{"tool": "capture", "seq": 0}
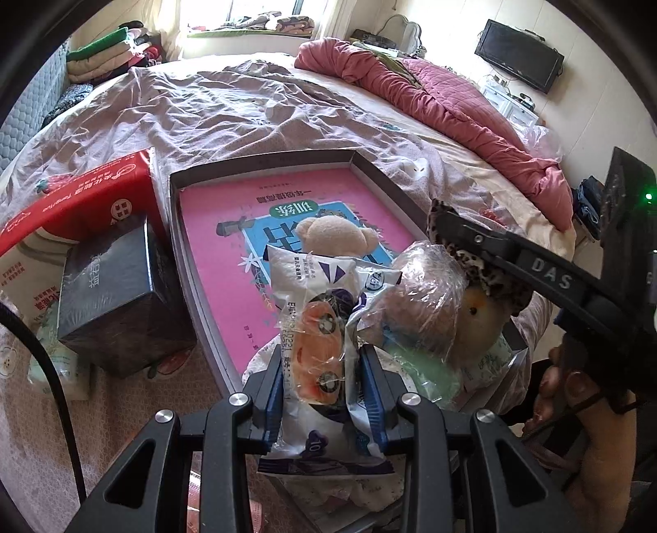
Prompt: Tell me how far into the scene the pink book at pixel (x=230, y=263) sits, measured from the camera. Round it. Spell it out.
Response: Eighteen centimetres

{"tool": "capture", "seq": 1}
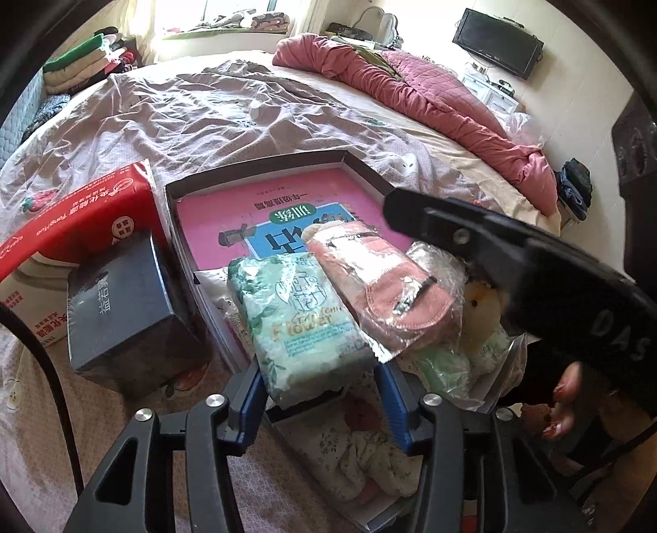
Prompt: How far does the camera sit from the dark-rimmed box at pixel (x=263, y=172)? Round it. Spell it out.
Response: Twenty-four centimetres

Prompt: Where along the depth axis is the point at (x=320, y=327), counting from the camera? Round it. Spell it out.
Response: Ten centimetres

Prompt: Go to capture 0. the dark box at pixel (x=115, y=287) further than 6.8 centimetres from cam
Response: Yes

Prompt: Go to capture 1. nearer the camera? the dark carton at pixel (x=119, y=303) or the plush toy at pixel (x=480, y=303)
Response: The dark carton

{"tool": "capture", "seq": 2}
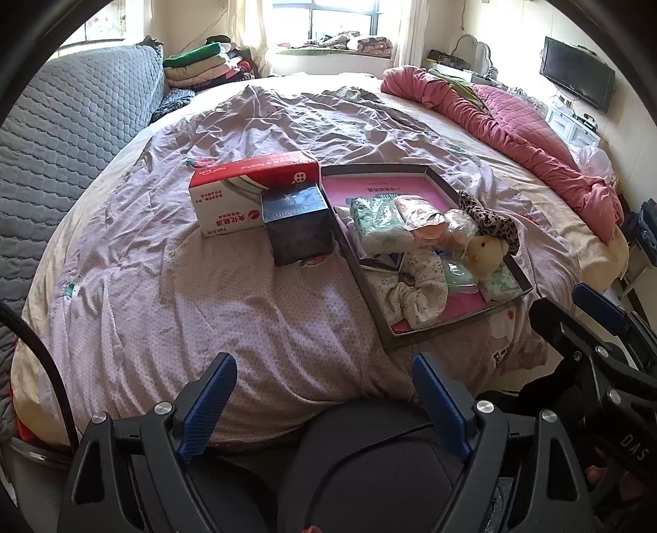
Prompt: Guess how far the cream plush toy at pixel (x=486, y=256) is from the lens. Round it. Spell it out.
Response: Twenty-five centimetres

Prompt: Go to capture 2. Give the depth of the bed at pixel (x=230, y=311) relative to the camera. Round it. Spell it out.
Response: Twenty-five centimetres

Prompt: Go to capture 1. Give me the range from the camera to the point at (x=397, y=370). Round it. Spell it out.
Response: Nine centimetres

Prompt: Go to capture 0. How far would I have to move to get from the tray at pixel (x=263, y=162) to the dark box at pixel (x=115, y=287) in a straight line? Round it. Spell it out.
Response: Twenty centimetres

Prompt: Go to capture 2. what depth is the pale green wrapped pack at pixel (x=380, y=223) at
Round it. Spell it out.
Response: Twenty-four centimetres

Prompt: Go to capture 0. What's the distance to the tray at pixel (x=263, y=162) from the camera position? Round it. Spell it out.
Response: Twenty-four centimetres

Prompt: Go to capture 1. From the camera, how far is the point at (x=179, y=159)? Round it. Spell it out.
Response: Twenty-six centimetres

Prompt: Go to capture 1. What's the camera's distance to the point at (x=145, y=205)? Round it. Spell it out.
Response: Twelve centimetres

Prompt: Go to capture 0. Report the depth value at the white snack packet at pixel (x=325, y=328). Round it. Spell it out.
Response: Ten centimetres

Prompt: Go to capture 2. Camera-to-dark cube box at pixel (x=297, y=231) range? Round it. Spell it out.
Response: Twenty-eight centimetres

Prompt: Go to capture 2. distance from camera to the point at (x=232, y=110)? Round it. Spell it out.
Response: Fifty-seven centimetres

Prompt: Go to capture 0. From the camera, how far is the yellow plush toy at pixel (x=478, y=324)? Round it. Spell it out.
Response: Fourteen centimetres

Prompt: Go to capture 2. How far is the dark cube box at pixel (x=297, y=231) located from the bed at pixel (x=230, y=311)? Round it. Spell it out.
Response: Twelve centimetres

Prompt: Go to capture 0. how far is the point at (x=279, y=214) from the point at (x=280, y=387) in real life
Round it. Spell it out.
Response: Seventeen centimetres

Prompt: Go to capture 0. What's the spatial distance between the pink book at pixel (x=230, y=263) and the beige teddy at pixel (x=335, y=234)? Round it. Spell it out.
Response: Eight centimetres

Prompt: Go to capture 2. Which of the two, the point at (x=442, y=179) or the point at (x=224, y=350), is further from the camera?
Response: The point at (x=442, y=179)

